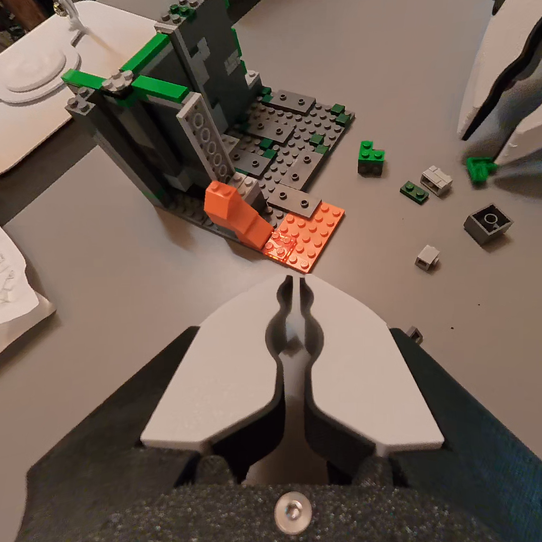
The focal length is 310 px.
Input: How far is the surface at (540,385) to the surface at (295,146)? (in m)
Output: 0.20 meters
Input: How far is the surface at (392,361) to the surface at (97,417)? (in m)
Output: 0.07 meters
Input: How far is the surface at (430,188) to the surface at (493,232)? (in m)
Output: 0.05 meters
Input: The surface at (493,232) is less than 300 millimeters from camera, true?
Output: yes
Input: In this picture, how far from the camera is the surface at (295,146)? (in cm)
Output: 23 centimeters
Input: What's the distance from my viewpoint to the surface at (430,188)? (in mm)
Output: 190 millimeters
